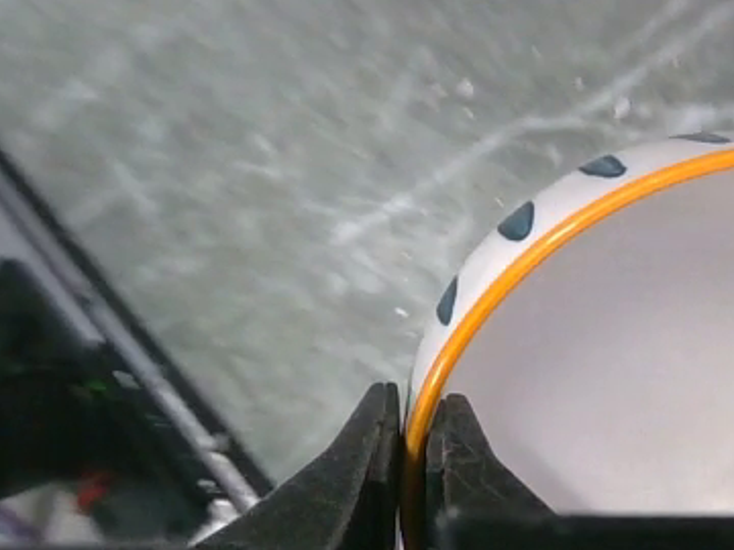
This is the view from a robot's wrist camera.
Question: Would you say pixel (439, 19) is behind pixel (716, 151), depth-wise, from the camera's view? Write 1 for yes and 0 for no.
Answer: 1

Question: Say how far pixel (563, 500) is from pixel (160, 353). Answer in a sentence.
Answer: It's about 12.6 inches.

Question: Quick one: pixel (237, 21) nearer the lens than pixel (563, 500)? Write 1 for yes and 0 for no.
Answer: 0

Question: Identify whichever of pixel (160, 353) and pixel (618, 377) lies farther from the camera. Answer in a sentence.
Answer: I'd go with pixel (160, 353).

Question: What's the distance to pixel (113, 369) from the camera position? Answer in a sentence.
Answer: The camera is 17.8 inches from pixel (113, 369).

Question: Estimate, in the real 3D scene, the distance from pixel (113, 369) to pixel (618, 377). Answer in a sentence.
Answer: I get 13.9 inches.

